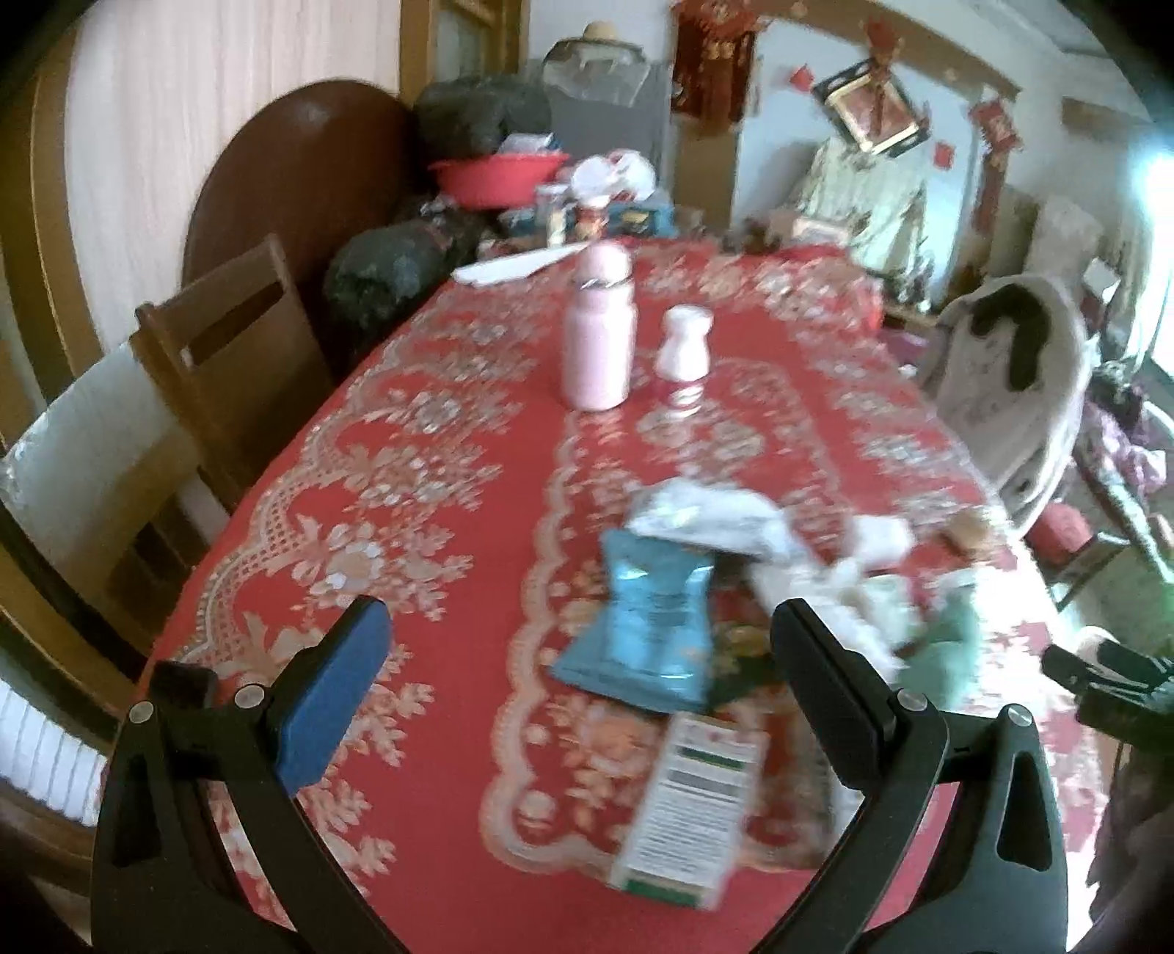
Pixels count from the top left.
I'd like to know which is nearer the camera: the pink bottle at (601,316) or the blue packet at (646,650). It looks like the blue packet is nearer.
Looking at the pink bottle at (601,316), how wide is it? 2.7 in or so.
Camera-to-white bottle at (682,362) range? I'd say 16.7 in.
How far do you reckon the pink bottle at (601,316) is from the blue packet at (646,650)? 11.5 in or so.
